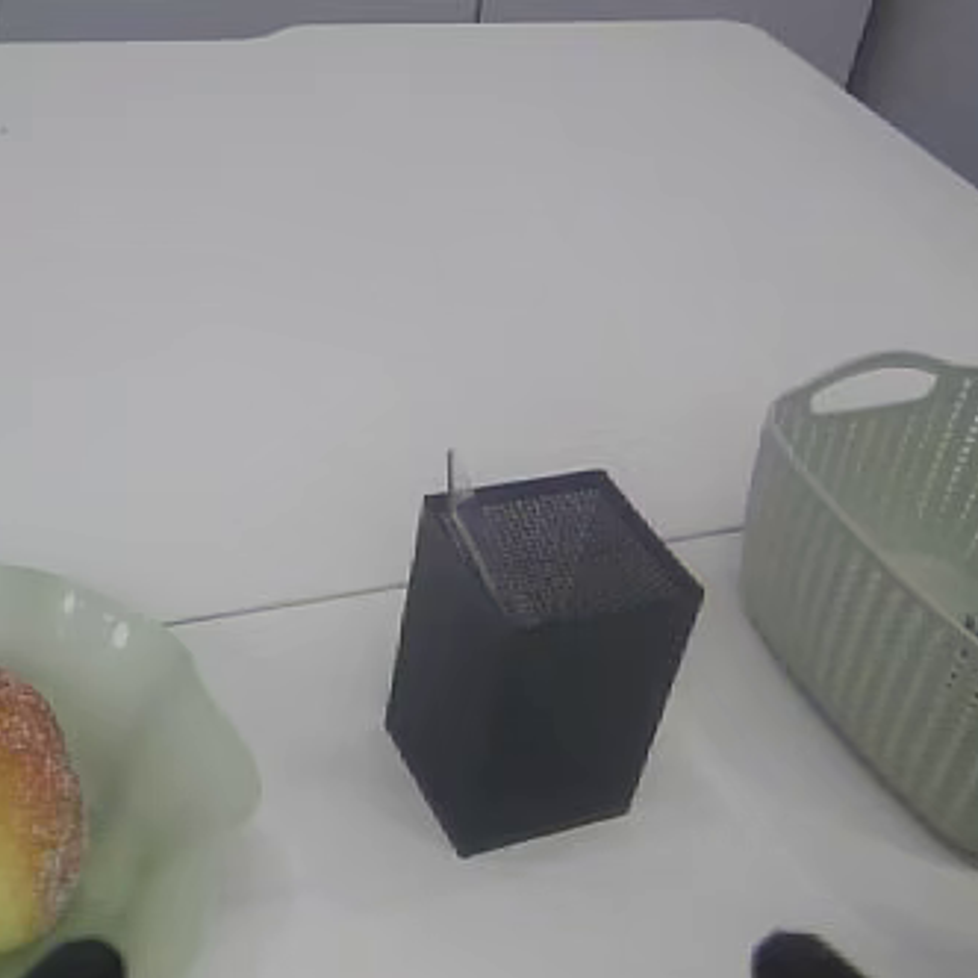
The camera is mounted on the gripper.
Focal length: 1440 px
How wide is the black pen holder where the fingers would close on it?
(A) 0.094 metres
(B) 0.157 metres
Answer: A
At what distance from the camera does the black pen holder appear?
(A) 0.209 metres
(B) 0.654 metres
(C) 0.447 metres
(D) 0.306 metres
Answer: C
